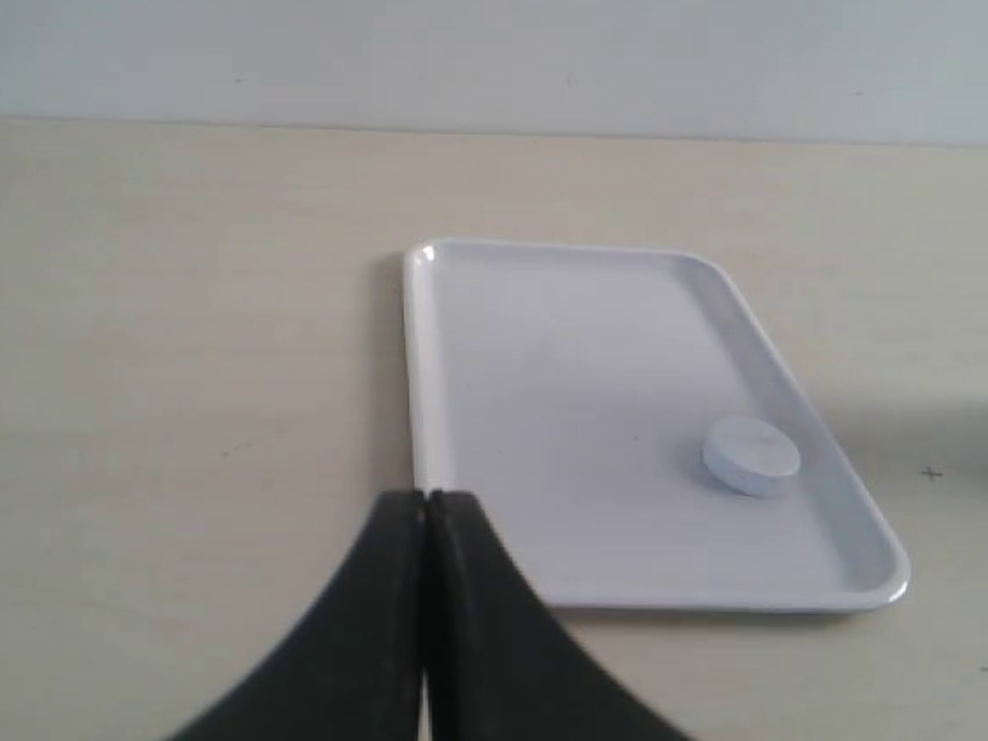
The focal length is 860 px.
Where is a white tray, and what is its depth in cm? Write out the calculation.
Position in the image: (574, 373)
Edge pixels: (411, 420), (827, 431)
Size in the image = sqrt((827 - 411)^2 + (431 - 420)^2) = 416 px
Physical size ≈ 19.3 cm
Distance from the camera = focal length * physical size / size in the image = 860 * 19.3 / 416 = 39.9 cm
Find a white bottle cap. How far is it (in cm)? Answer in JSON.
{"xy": [752, 457], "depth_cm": 37.0}
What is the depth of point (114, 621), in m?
0.291
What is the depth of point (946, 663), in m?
0.309
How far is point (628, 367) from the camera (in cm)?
43.4
